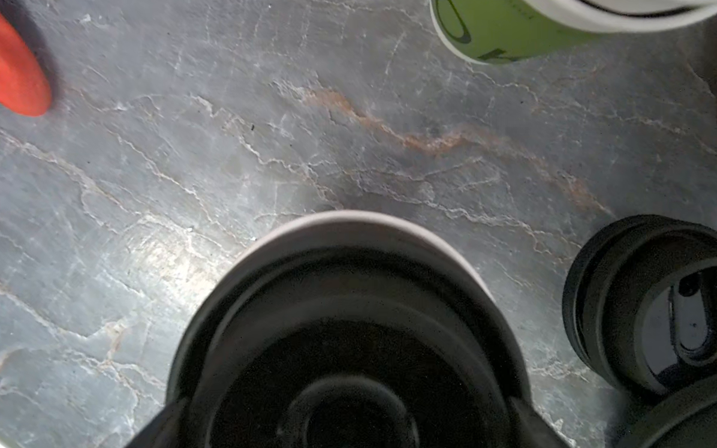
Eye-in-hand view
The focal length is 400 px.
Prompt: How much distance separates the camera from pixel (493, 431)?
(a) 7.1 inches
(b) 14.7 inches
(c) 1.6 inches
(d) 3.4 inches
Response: (d) 3.4 inches

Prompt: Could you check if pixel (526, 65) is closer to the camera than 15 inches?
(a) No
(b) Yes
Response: (b) Yes

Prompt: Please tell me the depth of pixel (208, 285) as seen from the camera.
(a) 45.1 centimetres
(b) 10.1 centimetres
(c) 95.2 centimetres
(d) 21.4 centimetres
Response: (d) 21.4 centimetres

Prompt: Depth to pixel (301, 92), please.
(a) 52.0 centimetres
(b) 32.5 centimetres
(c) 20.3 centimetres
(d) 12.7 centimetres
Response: (c) 20.3 centimetres

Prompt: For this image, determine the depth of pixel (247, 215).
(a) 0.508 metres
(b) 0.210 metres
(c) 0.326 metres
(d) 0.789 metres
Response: (b) 0.210 metres

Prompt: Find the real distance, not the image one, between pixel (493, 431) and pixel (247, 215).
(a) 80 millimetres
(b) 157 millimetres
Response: (b) 157 millimetres

